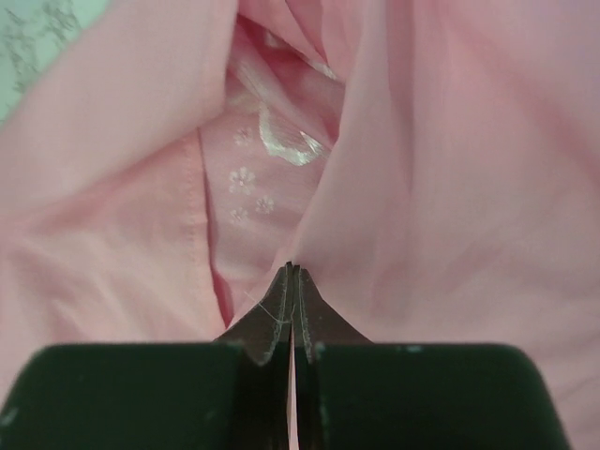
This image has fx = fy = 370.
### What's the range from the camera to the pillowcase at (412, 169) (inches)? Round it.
About 7 inches.

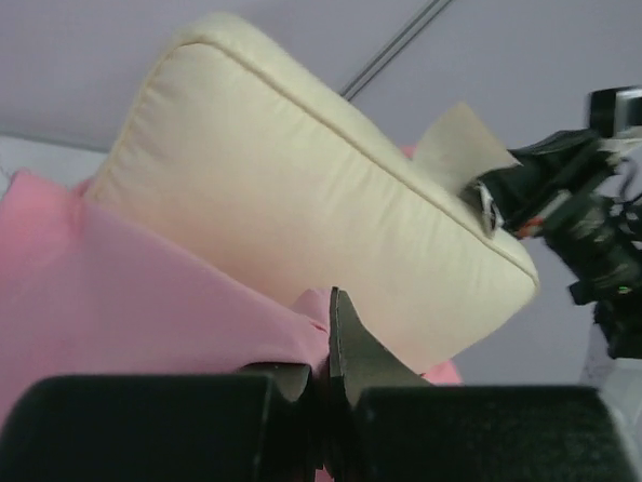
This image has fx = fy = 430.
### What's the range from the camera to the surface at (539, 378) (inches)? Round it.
About 31 inches.

